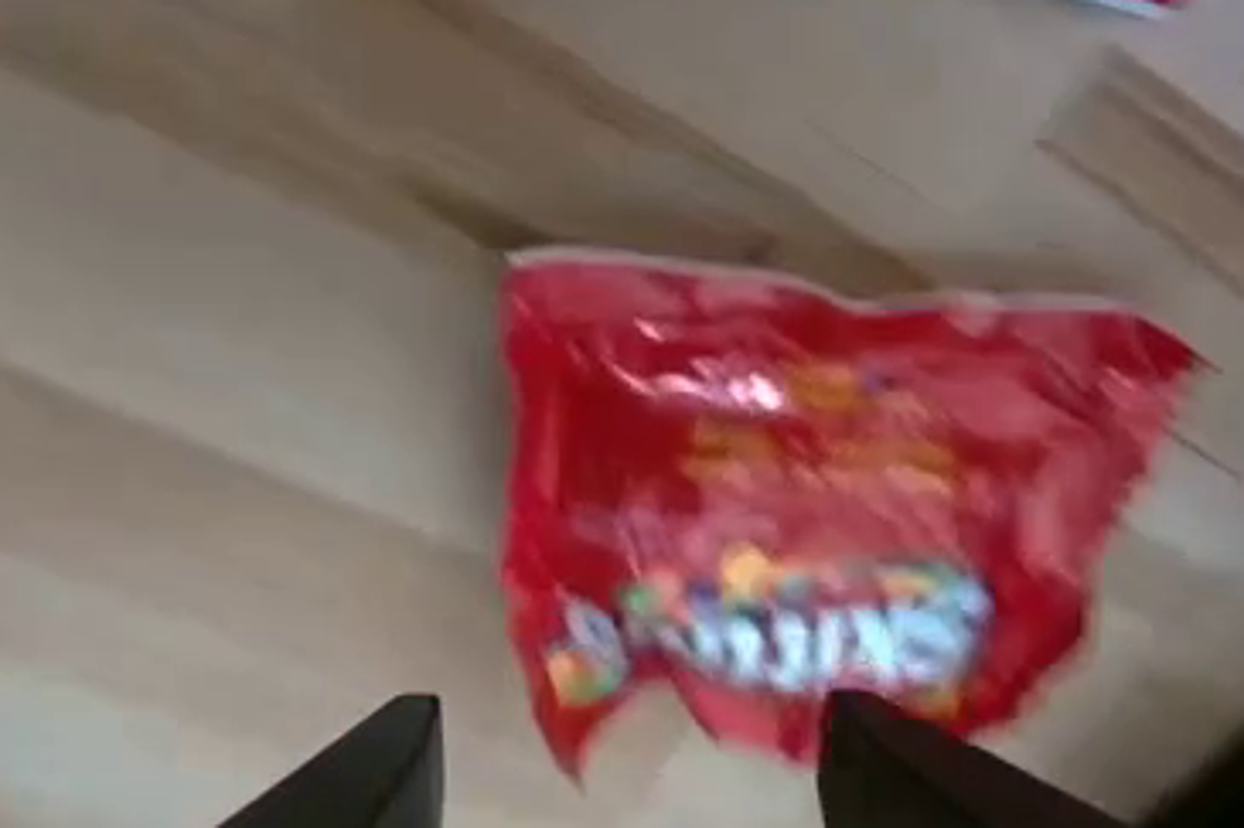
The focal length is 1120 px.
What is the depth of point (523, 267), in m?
0.117
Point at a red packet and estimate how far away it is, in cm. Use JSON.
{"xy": [826, 471], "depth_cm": 12.9}
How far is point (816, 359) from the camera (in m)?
0.123
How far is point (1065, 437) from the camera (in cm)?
13.1
